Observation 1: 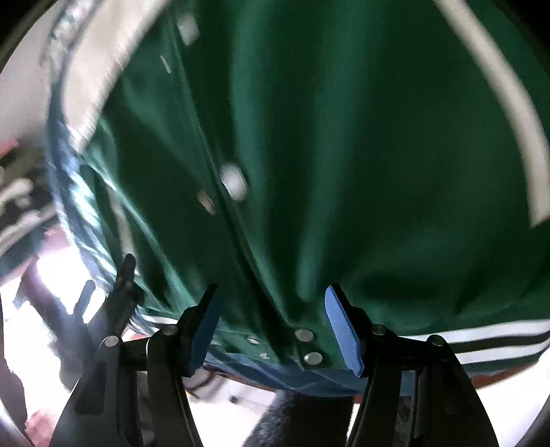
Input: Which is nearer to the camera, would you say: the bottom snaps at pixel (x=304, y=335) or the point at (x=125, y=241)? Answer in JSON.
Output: {"value": "bottom snaps at pixel (x=304, y=335)"}
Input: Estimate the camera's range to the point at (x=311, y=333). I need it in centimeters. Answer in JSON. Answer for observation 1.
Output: {"value_cm": 13.6}
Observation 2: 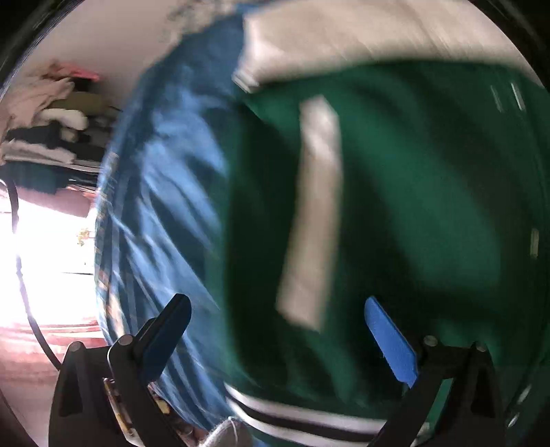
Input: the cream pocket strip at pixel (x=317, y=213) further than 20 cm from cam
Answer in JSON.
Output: {"value": false}
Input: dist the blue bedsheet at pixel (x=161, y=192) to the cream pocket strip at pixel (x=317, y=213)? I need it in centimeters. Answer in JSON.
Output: {"value_cm": 21.4}
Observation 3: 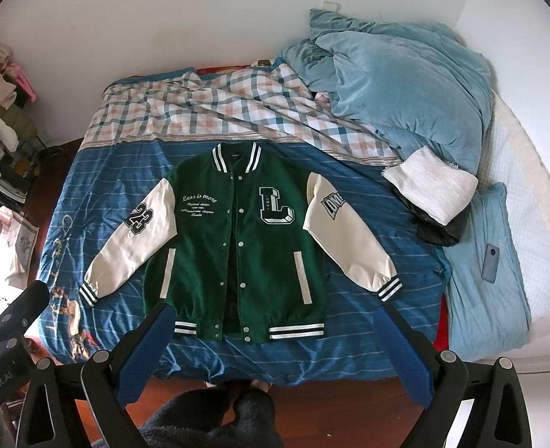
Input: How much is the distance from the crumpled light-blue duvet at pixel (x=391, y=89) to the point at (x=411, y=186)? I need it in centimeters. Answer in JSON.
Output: {"value_cm": 36.2}
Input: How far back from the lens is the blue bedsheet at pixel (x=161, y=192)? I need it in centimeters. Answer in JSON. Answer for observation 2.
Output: {"value_cm": 24.8}
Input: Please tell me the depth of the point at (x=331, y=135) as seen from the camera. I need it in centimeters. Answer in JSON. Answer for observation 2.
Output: {"value_cm": 14.0}
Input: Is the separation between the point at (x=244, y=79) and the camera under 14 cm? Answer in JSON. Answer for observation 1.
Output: {"value": true}
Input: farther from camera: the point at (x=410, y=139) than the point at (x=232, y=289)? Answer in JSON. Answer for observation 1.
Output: {"value": false}
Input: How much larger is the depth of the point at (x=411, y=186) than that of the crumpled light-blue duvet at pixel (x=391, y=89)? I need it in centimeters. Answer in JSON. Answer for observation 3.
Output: {"value_cm": 13.1}
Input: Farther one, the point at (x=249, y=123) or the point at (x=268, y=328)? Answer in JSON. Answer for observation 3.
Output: {"value": "point at (x=249, y=123)"}
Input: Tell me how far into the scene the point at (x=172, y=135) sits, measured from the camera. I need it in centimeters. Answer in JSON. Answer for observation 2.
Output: {"value_cm": 25.6}
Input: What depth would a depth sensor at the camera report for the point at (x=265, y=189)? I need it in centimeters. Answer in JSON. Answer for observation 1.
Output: {"value_cm": 10.1}
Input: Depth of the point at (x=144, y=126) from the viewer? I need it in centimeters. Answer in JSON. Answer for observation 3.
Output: {"value_cm": 89.1}
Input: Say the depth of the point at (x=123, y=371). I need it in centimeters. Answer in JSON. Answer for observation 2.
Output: {"value_cm": 4.4}
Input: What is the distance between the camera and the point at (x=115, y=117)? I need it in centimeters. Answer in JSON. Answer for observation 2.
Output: {"value_cm": 116.7}
